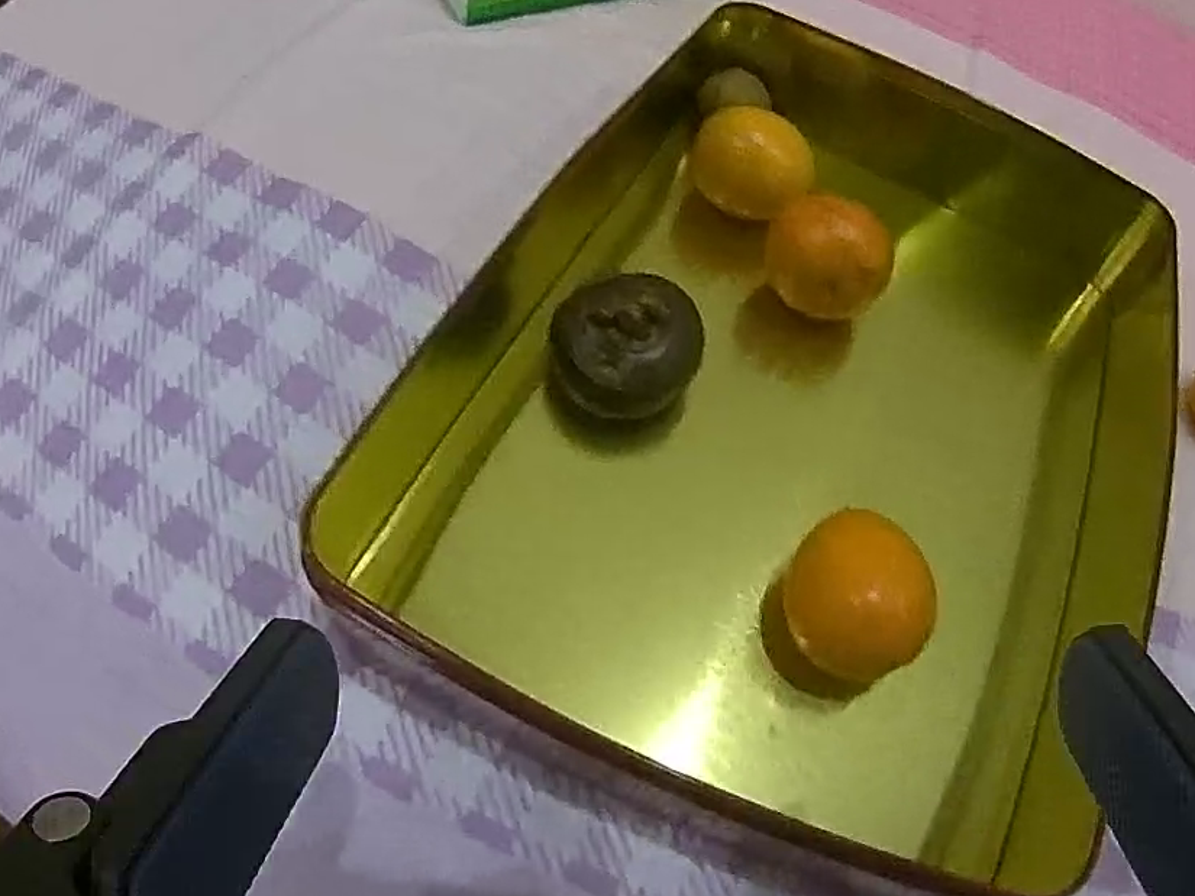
What gripper opening do I need for the dark brown fruit seen at (622, 342)?
Options: 7.5 cm | 4.0 cm
4.0 cm
For this image, determine the depth of the gold tray.
Options: 21.5 cm | 11.0 cm
21.5 cm
